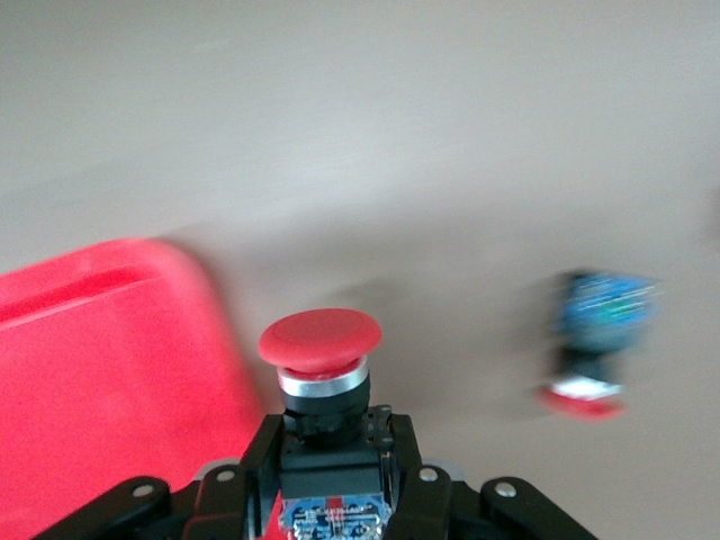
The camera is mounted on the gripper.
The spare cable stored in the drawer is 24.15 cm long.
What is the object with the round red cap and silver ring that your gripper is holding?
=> A push-button switch
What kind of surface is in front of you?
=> It is a plain, smooth, light grey surface.
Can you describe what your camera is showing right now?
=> Black gripper fingers hold a red-capped push button above a grey surface, with a red plastic-looking object on the left and a blurry, similar button lying on the right.
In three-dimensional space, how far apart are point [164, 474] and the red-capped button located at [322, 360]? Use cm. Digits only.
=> 19.1
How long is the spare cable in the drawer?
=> 24.15 cm
